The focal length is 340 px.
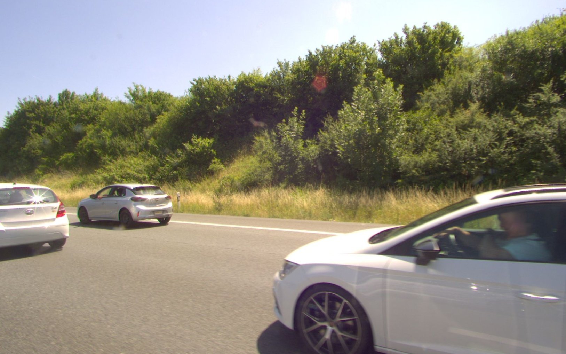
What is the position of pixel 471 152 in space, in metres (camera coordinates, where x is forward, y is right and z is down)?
(14.39, 8.05, -0.99)

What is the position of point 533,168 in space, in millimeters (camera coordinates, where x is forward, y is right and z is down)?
(13607, 10137, -335)

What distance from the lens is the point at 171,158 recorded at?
91.2 ft

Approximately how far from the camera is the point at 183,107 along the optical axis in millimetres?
32055

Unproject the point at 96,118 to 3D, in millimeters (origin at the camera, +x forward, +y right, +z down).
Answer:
(42701, -23003, -6996)

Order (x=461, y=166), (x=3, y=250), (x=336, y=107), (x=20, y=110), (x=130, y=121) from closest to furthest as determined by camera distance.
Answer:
(x=3, y=250)
(x=461, y=166)
(x=336, y=107)
(x=130, y=121)
(x=20, y=110)

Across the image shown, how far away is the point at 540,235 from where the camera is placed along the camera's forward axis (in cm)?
238

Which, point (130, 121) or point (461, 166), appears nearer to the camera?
point (461, 166)

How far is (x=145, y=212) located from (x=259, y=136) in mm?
17355

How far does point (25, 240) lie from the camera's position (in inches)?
275

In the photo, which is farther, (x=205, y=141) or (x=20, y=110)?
(x=20, y=110)

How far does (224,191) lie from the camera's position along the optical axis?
21.1 m

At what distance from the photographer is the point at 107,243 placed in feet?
28.1

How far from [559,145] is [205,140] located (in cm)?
2142

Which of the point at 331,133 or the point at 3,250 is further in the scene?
the point at 331,133

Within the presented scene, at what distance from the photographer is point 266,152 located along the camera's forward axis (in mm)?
22821

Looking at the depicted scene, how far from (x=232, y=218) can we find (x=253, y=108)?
59.0ft

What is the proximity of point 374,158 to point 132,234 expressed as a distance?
34.9 feet

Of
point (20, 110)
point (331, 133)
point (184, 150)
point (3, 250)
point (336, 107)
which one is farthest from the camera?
point (20, 110)

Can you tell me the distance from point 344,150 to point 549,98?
29.1 ft

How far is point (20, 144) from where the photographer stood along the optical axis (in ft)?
142

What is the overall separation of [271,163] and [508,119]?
13280 mm

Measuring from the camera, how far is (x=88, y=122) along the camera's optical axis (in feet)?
139
